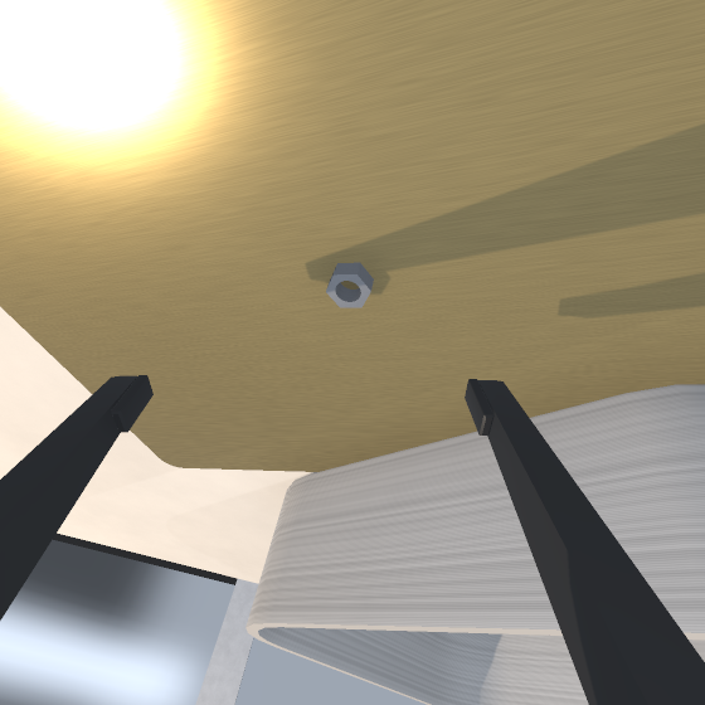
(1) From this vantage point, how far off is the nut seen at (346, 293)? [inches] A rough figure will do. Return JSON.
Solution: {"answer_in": 5}
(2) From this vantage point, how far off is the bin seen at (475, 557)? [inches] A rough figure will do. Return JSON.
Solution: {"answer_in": 6}
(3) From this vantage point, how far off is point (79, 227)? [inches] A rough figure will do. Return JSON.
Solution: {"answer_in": 5}
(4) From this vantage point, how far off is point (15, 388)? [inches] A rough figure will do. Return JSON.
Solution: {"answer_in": 9}
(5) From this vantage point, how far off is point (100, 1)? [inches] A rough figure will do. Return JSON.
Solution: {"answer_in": 4}
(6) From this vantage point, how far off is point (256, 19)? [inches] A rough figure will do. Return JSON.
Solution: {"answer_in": 3}
